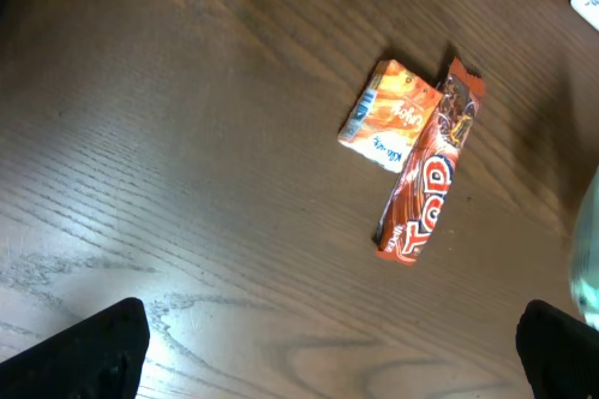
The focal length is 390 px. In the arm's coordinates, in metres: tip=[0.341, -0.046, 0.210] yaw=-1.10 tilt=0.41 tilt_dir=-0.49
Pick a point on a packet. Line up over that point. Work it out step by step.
Packet: pixel (417, 200)
Where the gripper would land: (232, 167)
Offset right in the picture: about 0.147 m
Offset up in the picture: about -0.031 m
Picture right, in the arm's axes = (cos(yaw), sin(yaw)) = (cos(-1.10), sin(-1.10)) = (0.454, -0.891)
Picture up, in the arm's axes = (-sin(yaw), cos(yaw)) = (0.891, 0.454)
Move = offset right * picture right + offset up * picture up = 0.147 * (0.454, -0.891) + (-0.031) * (0.891, 0.454) = (0.039, -0.145) m
Target = tip + move = (0.341, -0.046) + (0.039, -0.145) = (0.380, -0.191) m
Distance to move = sqrt(0.039^2 + (-0.145)^2) = 0.150 m
Lined up before moving (within 0.02 m)? 0.150 >= 0.02, so no
